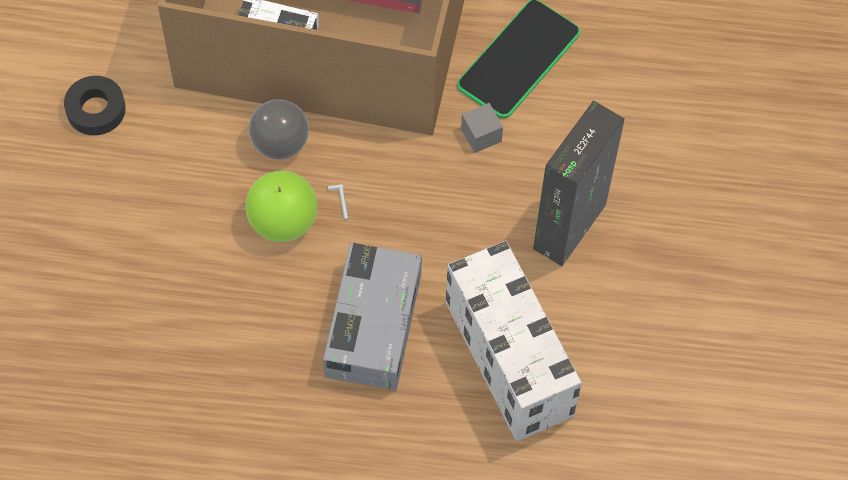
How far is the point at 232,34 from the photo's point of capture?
6.767ft

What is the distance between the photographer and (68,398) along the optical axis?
202.9 cm

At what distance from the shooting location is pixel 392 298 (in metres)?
2.029

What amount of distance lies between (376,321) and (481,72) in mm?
350

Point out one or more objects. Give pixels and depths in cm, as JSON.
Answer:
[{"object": "cube", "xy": [481, 127], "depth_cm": 213.8}]

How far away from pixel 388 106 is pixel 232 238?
0.225m

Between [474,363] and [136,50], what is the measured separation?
0.543 m

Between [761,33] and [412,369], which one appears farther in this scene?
[761,33]

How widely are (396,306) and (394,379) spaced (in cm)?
7.7

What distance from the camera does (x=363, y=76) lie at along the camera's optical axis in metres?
2.085

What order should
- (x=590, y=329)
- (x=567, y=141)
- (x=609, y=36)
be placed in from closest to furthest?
(x=567, y=141), (x=590, y=329), (x=609, y=36)

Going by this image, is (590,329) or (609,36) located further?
(609,36)

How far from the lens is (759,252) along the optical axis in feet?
6.935

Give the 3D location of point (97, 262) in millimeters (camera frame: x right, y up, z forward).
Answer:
(-355, -24, 2098)

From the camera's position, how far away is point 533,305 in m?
1.974

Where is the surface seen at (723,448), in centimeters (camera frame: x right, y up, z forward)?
(31.3, -21.8, 201.5)

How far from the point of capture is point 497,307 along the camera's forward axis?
1.973 metres

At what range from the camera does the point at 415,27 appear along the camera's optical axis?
223.0 centimetres
